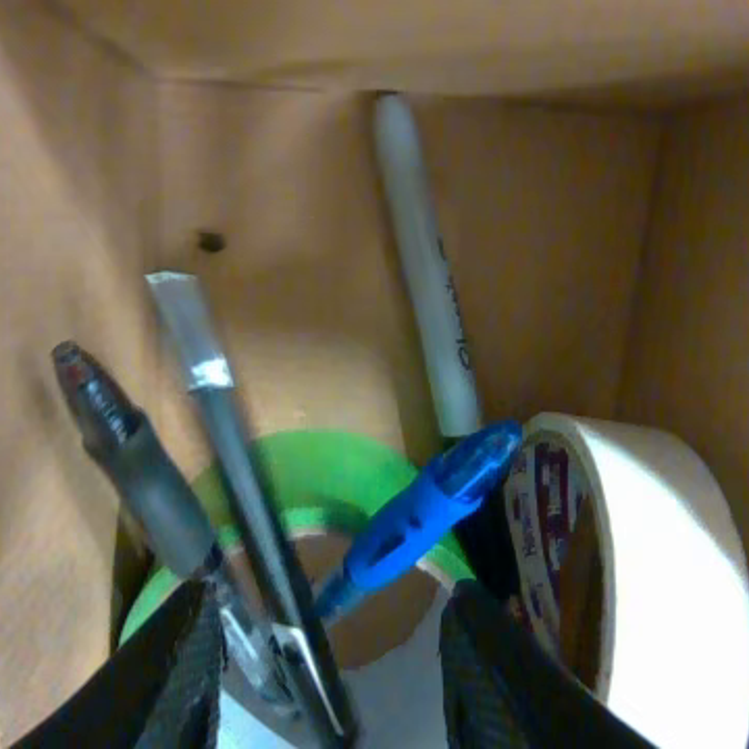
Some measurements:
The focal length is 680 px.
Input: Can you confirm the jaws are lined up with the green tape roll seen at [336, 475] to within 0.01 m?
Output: no
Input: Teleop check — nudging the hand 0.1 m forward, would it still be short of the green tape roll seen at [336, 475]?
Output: no
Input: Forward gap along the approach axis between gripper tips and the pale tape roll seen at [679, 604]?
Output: The pale tape roll seen at [679, 604]: 0.013 m.
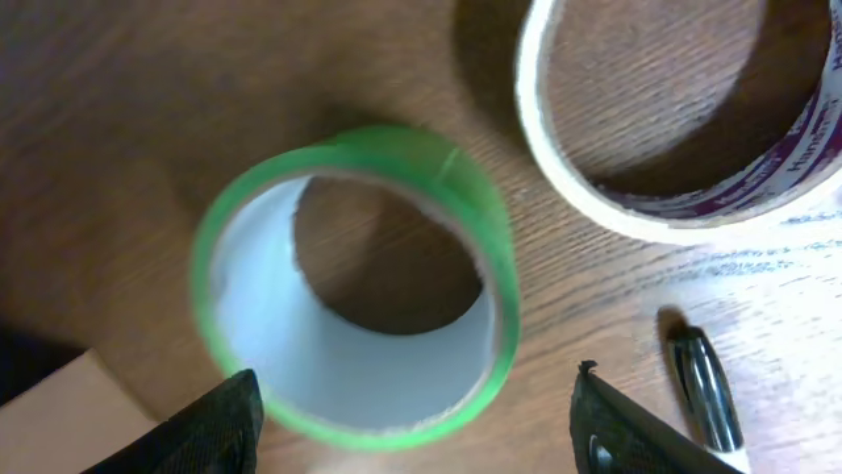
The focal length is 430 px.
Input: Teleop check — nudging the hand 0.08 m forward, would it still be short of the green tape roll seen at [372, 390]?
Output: no
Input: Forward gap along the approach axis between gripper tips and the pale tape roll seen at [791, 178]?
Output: The pale tape roll seen at [791, 178]: 0.036 m.
